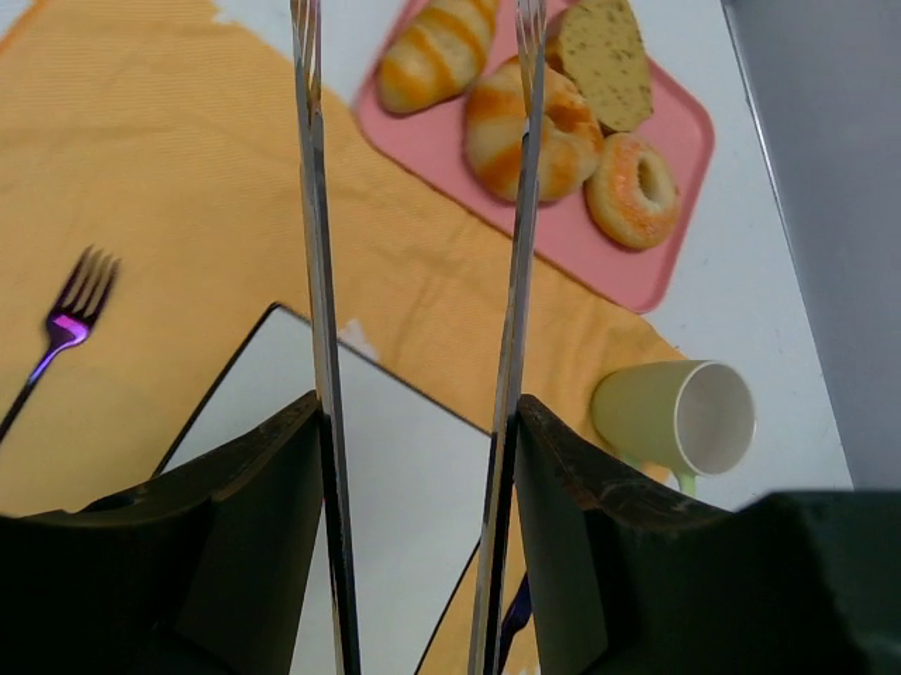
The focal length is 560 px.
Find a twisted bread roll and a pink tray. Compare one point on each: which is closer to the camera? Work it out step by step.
Twisted bread roll: at (439, 52), depth ≈ 37.9 cm
Pink tray: at (629, 277), depth ≈ 48.4 cm
Compare the depths: 37.9 < 48.4
Closer: twisted bread roll
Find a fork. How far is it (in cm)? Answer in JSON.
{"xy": [71, 322], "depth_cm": 31.4}
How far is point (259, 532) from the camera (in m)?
0.090
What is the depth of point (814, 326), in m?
0.598
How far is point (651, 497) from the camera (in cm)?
7.8
